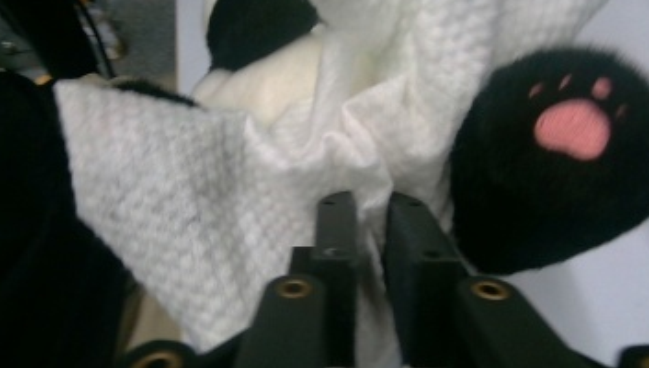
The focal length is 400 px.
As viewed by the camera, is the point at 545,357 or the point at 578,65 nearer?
the point at 545,357

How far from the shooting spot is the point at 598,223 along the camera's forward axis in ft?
0.261

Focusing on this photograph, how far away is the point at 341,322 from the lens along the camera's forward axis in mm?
74

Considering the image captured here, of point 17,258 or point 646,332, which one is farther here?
point 17,258

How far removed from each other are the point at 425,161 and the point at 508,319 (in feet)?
0.151

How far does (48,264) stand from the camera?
267 millimetres

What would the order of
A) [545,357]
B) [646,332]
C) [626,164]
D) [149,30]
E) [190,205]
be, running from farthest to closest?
[149,30], [646,332], [190,205], [626,164], [545,357]

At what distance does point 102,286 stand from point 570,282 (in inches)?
12.00

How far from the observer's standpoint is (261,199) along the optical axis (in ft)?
0.354

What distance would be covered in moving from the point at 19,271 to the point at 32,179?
6.6cm

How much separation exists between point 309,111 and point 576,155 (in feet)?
0.229

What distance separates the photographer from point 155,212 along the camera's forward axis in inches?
3.92

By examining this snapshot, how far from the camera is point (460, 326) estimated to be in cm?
6.4

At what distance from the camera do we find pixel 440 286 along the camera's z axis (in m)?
0.071

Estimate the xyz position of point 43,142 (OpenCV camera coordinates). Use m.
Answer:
(-0.212, -0.031, 0.302)

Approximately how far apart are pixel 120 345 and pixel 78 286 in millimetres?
54

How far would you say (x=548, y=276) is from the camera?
7.48 inches

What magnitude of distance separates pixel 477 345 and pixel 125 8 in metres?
1.556

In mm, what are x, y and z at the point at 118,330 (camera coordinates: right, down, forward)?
(-153, 109, 294)

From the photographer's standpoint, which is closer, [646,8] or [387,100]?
[387,100]

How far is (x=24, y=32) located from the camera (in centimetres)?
48.5

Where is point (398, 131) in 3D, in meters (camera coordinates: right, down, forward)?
(0.018, -0.013, 0.098)

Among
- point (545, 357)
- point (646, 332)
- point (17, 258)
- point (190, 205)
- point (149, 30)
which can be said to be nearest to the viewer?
point (545, 357)
